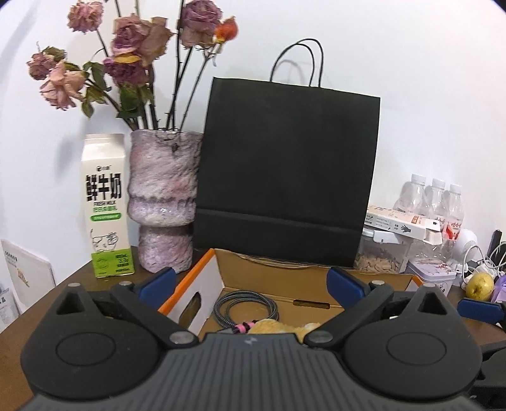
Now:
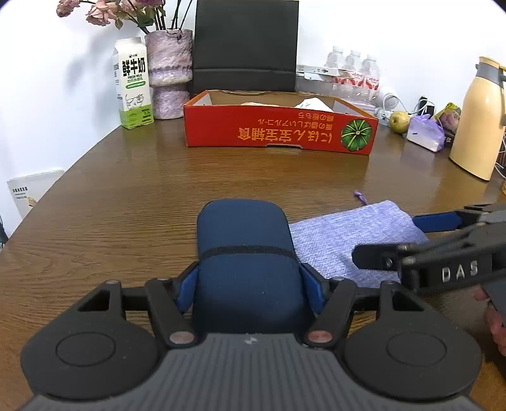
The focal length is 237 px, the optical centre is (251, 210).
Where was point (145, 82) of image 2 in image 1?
[120, 215]
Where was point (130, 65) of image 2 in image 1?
[98, 185]
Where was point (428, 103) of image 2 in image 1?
[501, 238]
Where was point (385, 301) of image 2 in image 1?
on the gripper
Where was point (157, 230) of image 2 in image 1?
out of view
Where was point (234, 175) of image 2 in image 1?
out of view
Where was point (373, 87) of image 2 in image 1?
[454, 236]
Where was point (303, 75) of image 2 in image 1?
[371, 234]
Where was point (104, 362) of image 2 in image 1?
on the gripper
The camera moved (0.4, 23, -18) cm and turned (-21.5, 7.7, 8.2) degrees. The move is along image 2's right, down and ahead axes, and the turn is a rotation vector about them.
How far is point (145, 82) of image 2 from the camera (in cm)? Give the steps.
Same point in image 1: (120, 215)
Lens distortion: too large to triangulate
Depth by eye ≈ 46.3 cm
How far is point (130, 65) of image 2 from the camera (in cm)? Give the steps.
Same point in image 1: (98, 185)
Lens distortion: too large to triangulate
Depth by eye ≈ 41.6 cm
